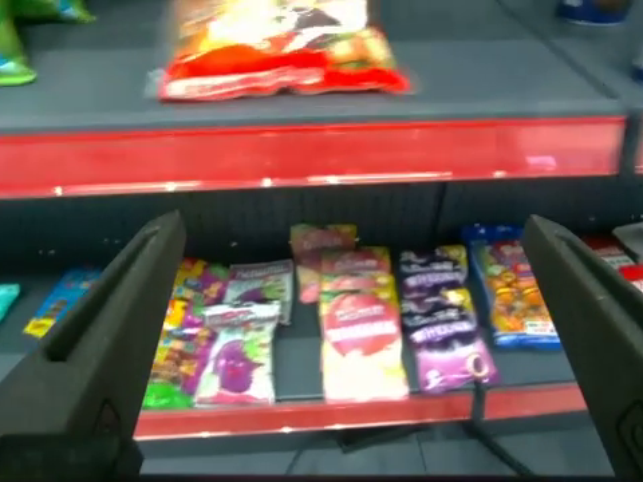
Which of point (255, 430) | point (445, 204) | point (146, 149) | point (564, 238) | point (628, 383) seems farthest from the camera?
point (445, 204)

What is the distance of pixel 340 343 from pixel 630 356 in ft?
1.825

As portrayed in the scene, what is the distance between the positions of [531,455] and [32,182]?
1018 millimetres

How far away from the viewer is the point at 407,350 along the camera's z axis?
63.0 cm

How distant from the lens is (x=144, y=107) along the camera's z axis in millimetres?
308

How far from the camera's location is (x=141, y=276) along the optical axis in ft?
0.318

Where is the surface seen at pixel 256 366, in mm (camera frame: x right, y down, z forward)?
(-89, 171, 597)

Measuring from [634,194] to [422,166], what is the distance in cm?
67.7

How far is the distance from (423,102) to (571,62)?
163 millimetres

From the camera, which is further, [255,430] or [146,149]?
[255,430]

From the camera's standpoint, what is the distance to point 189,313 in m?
0.657

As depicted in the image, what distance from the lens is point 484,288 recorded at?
0.684 meters

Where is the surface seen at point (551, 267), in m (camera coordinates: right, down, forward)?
(0.058, 0.007, 0.110)

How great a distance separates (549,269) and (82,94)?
13.45 inches

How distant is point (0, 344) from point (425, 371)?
0.634m

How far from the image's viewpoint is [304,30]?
308 millimetres

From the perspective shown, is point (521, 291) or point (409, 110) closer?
point (409, 110)

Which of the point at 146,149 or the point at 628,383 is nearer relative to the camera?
the point at 628,383

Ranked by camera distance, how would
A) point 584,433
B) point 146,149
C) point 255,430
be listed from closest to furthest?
1. point 146,149
2. point 255,430
3. point 584,433

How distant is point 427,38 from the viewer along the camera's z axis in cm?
41.2

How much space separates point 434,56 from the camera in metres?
0.378

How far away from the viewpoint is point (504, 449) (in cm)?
92.4

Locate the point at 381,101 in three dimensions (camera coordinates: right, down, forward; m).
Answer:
(0.042, -0.098, 0.312)
